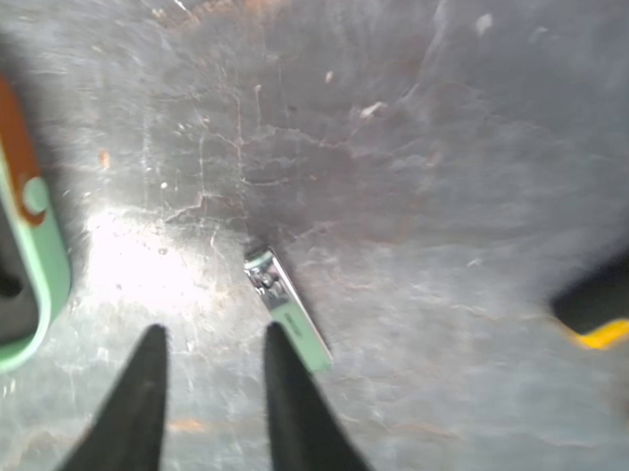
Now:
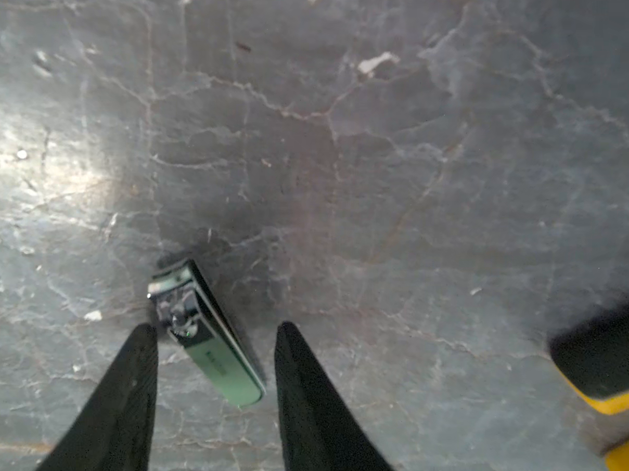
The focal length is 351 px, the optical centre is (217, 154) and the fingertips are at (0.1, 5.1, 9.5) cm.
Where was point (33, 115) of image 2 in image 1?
[172, 160]
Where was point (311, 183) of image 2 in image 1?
[344, 189]
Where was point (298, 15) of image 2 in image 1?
[323, 87]
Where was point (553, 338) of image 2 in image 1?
[552, 299]
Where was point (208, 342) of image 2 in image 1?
[287, 305]
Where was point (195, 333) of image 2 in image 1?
[278, 295]
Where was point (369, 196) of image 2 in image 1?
[384, 194]
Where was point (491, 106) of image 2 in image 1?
[452, 127]
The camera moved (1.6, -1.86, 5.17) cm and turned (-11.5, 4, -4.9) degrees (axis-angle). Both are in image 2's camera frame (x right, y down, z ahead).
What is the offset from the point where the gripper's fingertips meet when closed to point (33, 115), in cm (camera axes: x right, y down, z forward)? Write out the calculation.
In image 1: (172, 160)
Lens distortion: small
Without the rotation = (172, 160) rotated by (11.5, -4, 4.9) degrees = (148, 83)
Disparity in x = 148 − 33 = 115 px
Pixels from centre = 148 − 217 = -69 px
Depth = (focal length × move right − pixels from centre × move ahead) / disparity = (351 × 1.6 − (-69) × 5.17) / 115 = (561.6 − (-356.73)) / 115 = 918.33 / 115 = 8.0 cm
Right of the camera = (x − centre x) × depth / focal length = (33 − 217) × 8.0 / 351 = -4.2 cm
Down from the camera = (y − centre y) × depth / focal length = (115 − 154) × 8.0 / 351 = -0.9 cm
From the fingertips = (right, down, depth) − fingertips = (-4.2, -0.9, 8.0) − (0.1, 5.1, 9.5) = (-4.3, -6.0, -1.5) cm
Between the fingers? no
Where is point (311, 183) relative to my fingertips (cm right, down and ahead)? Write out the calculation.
In image 1: (344, 189)
Lens distortion: small
Without the rotation = (344, 189) rotated by (11.5, -4, 4.9) degrees = (316, 128)
Disparity in y = 128 − 183 = -55 px
Pixels from centre = 128 − 154 = -26 px
Depth = (focal length × move down − pixels from centre × move ahead) / disparity = (351 × (-1.86) − (-26) × 5.17) / (-55) = (-652.86 − (-134.42)) / (-55) = -518.44 / (-55) = 9.4 cm
Right of the camera = (x − centre x) × depth / focal length = (311 − 217) × 9.4 / 351 = 2.5 cm
Down from the camera = (y − centre y) × depth / focal length = (183 − 154) × 9.4 / 351 = 0.8 cm
From the fingertips = (right, down, depth) − fingertips = (2.5, 0.8, 9.4) − (0.1, 5.1, 9.5) = (2.4, -4.3, -0.1) cm
Between the fingers? no
